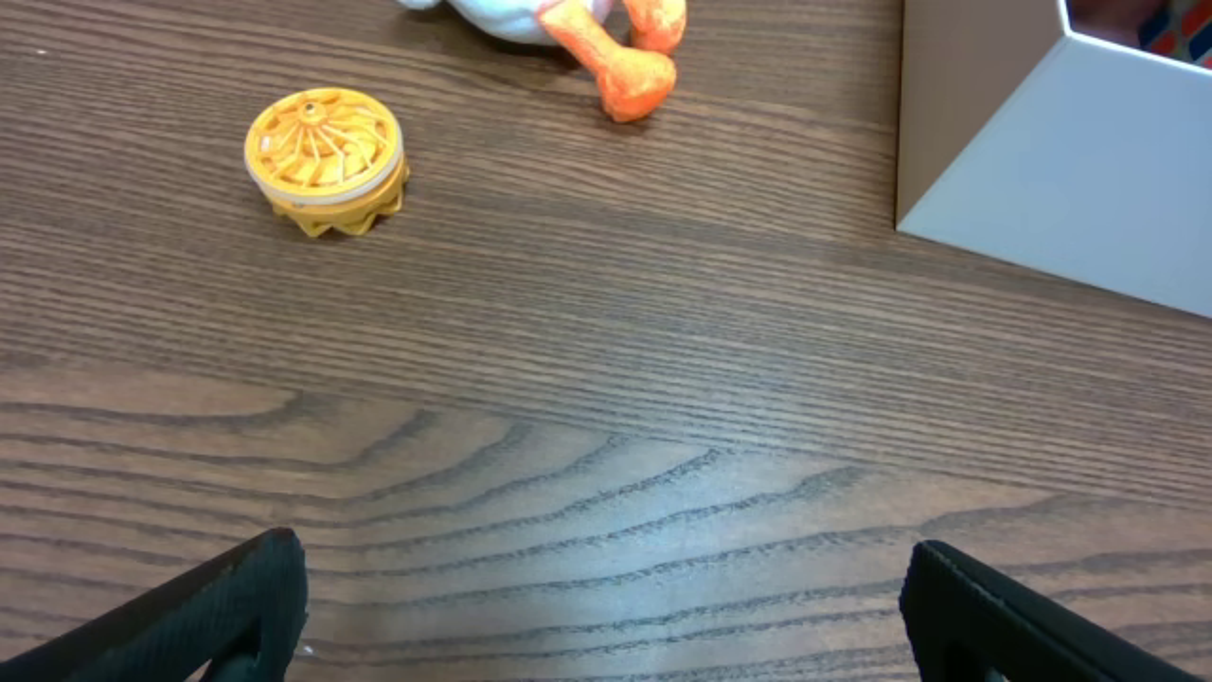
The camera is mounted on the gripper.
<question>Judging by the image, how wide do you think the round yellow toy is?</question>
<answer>Close to 2.0 inches.</answer>
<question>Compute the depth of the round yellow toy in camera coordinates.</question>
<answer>About 7.9 inches from the camera.</answer>
